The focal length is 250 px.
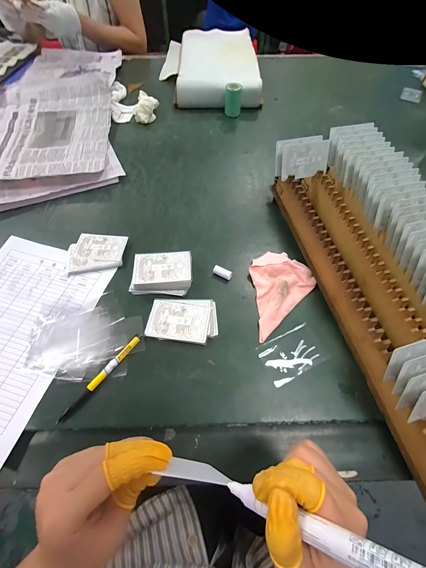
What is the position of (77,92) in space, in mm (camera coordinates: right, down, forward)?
(-354, -501, 644)

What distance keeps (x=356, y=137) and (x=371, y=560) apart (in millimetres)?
511

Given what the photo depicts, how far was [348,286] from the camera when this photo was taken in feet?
1.08

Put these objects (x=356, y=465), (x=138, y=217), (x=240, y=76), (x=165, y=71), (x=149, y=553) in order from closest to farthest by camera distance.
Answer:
(x=356, y=465), (x=149, y=553), (x=138, y=217), (x=240, y=76), (x=165, y=71)

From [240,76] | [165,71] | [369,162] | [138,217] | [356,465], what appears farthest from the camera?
[165,71]

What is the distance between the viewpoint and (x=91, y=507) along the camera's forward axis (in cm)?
16.9

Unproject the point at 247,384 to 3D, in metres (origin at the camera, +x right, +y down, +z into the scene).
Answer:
(0.045, 0.131, 0.321)

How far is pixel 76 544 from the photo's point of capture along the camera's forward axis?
0.17 meters

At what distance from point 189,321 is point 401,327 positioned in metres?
0.28

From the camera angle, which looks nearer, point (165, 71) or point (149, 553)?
point (149, 553)

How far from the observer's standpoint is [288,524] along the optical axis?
0.481 feet

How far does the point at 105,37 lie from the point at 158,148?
642mm

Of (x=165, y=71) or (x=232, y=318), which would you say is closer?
(x=232, y=318)

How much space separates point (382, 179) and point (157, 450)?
17.75 inches

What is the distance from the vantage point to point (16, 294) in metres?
0.39

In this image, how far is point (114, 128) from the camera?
617 mm

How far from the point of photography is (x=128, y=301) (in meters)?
0.38

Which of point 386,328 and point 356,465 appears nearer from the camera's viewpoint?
point 356,465

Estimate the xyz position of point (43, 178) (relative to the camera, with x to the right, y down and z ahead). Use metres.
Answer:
(-0.362, -0.224, 0.525)

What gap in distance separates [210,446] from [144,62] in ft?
3.67

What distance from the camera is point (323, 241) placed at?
0.36 metres

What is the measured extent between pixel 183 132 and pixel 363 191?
0.46 metres

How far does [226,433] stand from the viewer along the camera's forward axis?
0.995ft
